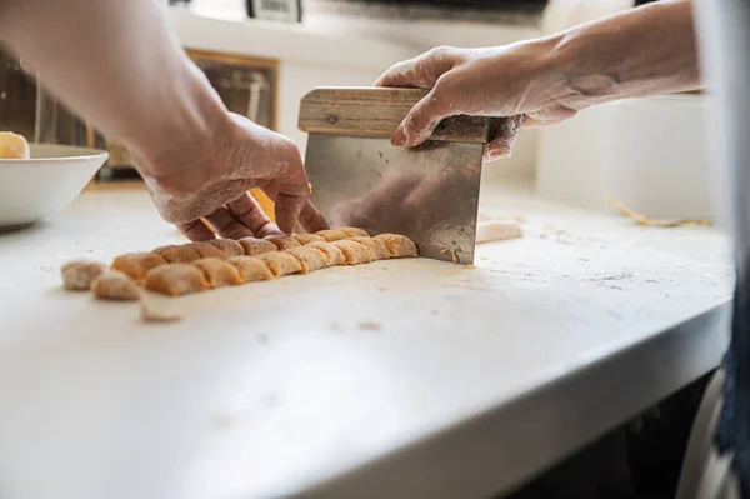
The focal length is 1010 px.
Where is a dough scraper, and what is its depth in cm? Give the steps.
Position in the image: (391, 170)
Opposite edges: (301, 110), (474, 220)
Apparent size = √((474 − 301)² + (220 − 110)²) = 205 px
True size ≈ 16.2 cm
Distance = focal length × true size ÷ apparent size = 1010 × 16.2 ÷ 205 = 79.8 cm
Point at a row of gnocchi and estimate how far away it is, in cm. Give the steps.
Position in the image: (230, 263)
Opposite edges: (65, 283), (413, 243)
Apparent size = √((413 − 65)² + (283 − 243)²) = 350 px
True size ≈ 23.6 cm
Distance = focal length × true size ÷ apparent size = 1010 × 23.6 ÷ 350 = 68.1 cm
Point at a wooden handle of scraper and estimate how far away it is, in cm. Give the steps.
Position in the image: (378, 115)
Opposite edges: (300, 105), (488, 128)
Apparent size = √((488 − 300)² + (128 − 105)²) = 189 px
True size ≈ 15.0 cm
Distance = focal length × true size ÷ apparent size = 1010 × 15.0 ÷ 189 = 80.2 cm
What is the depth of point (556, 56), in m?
0.696
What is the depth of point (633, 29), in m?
0.671
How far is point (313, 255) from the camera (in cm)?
71.5
